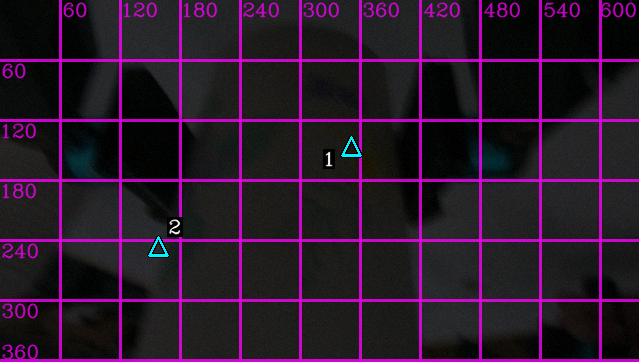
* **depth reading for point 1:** 0.070 meters
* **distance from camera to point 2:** 0.359 meters
